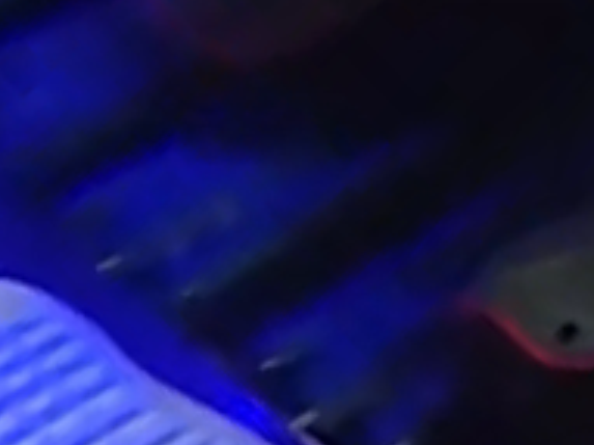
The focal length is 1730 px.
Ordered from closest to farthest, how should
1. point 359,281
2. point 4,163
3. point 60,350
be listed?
point 60,350, point 359,281, point 4,163

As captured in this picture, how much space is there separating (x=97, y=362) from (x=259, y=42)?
0.249 metres

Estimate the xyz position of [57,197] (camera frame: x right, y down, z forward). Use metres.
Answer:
(-0.114, -0.012, 0.832)

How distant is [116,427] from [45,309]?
7.6 centimetres

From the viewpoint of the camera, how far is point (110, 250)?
0.776m

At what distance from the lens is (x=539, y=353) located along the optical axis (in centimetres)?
60.9

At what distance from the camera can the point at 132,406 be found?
64.1 centimetres

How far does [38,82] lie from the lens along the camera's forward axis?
889 mm

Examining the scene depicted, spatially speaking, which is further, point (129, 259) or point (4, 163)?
point (4, 163)

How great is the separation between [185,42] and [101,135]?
0.205 ft

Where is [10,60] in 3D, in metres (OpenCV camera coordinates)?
(-0.149, -0.084, 0.916)

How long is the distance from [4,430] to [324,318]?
6.36 inches

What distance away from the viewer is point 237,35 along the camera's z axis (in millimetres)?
852

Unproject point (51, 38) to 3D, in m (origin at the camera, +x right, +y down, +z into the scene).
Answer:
(-0.128, -0.096, 0.921)

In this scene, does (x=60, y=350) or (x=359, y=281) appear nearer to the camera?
(x=60, y=350)

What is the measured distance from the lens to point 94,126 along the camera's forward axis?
860 millimetres

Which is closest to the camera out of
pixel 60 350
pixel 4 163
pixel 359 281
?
pixel 60 350

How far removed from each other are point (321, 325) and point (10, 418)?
153 millimetres

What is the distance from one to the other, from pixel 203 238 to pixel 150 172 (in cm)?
6.1

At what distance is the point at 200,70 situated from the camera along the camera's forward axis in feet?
2.805

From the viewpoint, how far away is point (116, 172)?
2.752ft

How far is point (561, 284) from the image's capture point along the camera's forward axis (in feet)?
2.034
